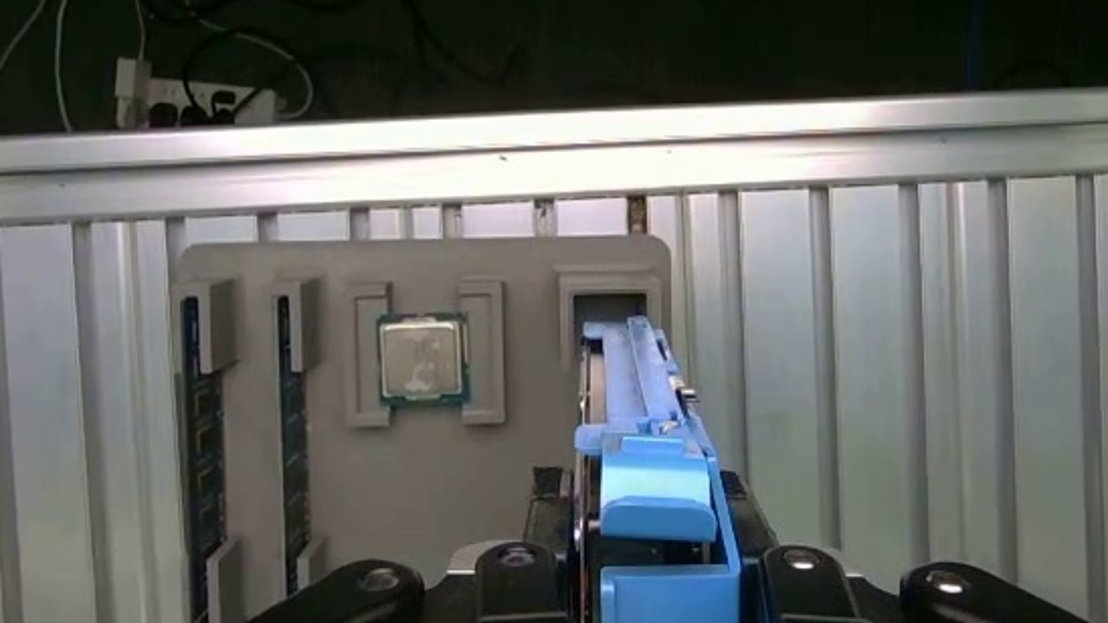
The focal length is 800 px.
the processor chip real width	3.5 cm
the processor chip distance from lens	32.5 cm
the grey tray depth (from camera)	33.8 cm
